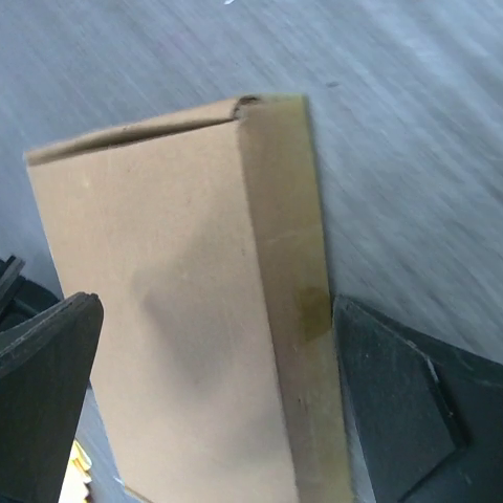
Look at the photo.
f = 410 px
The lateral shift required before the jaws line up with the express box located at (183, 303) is 0.012 m to the left.
